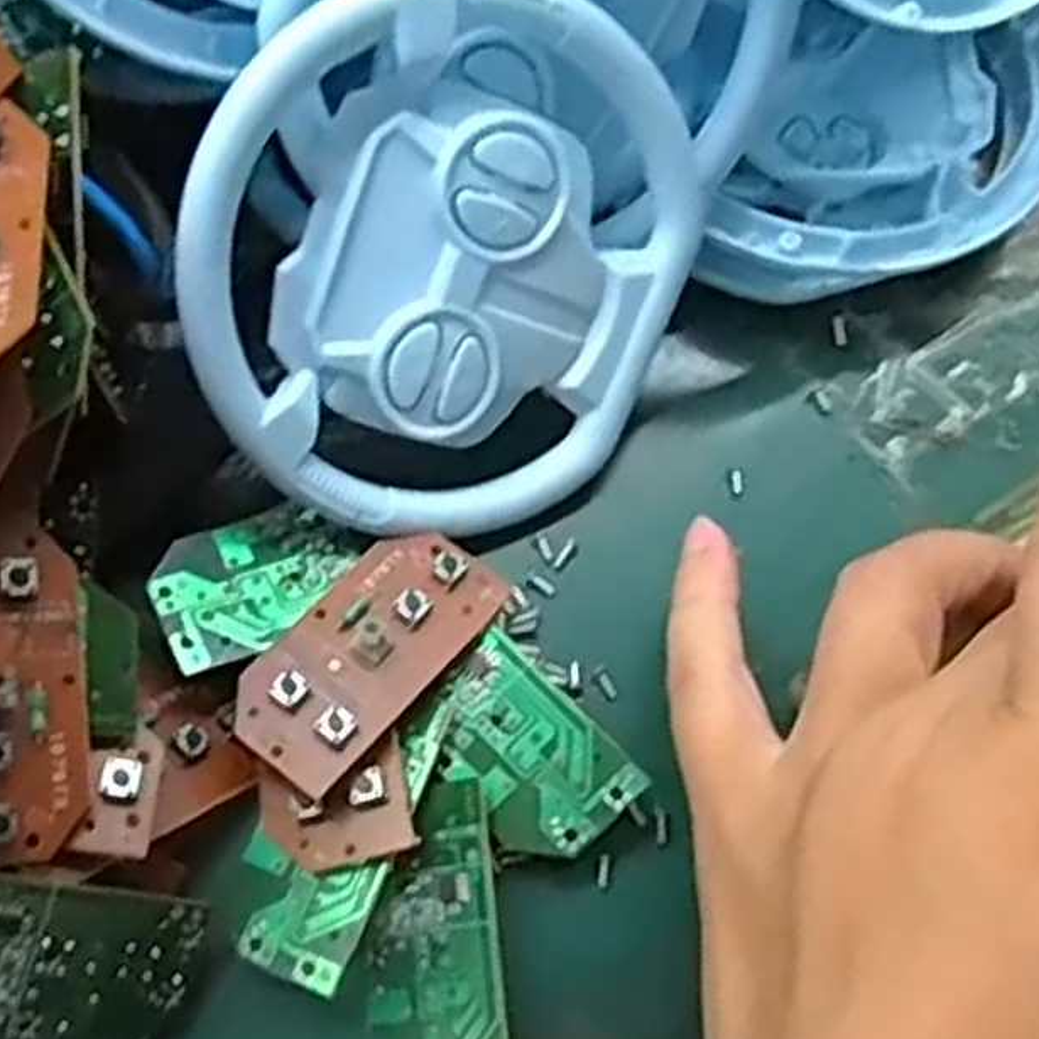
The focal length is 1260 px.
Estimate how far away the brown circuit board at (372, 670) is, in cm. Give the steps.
Edges: (461, 548), (259, 764)
Physical span ≈ 5.8 cm
Span in the image = √((461 − 259)² + (764 − 548)²) = 296 px
Depth = focal length × physical span / span in the image = 1260 × 5.8 / 296 = 24.7 cm
